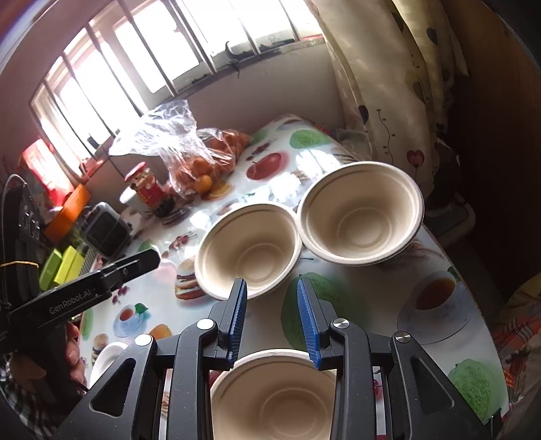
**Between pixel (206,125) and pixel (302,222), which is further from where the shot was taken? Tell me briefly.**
Looks like pixel (206,125).

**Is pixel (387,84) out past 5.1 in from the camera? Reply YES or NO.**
YES

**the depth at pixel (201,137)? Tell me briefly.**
17.5 in or so.

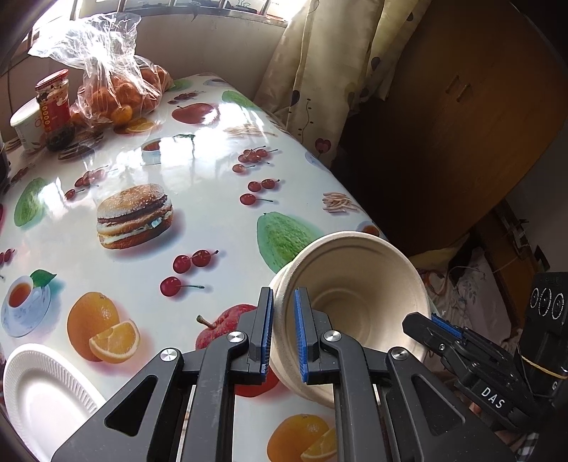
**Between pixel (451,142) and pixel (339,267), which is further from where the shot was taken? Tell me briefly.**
Looks like pixel (451,142).

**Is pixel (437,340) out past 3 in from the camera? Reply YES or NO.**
YES

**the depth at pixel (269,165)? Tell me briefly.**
12.2 in or so.

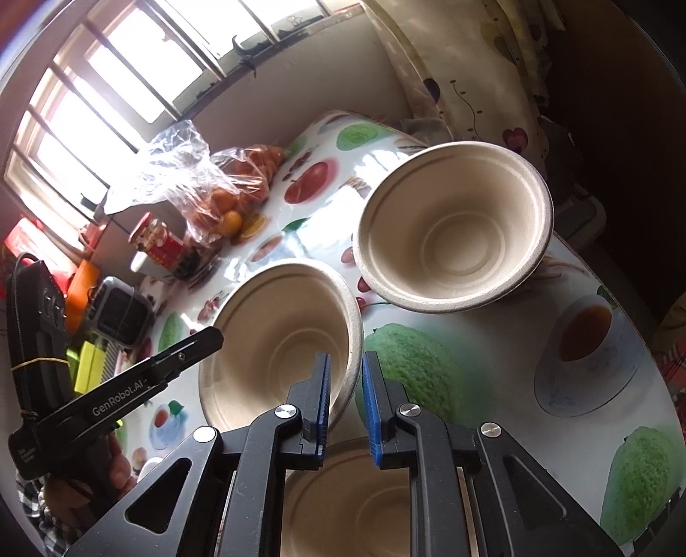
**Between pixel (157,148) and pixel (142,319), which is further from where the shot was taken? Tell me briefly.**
Looks like pixel (142,319).

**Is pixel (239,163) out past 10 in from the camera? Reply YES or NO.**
YES

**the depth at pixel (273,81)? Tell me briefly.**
16.7 in or so.

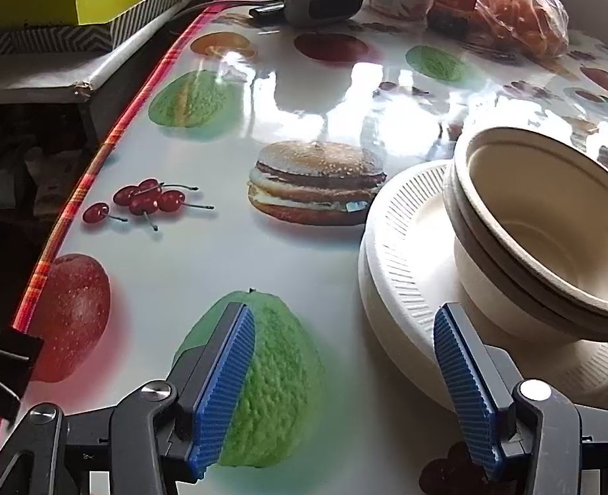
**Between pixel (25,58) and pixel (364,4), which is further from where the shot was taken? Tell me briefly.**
Looks like pixel (364,4).

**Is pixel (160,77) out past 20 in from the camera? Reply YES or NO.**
NO

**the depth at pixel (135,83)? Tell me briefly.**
18.8 in or so.

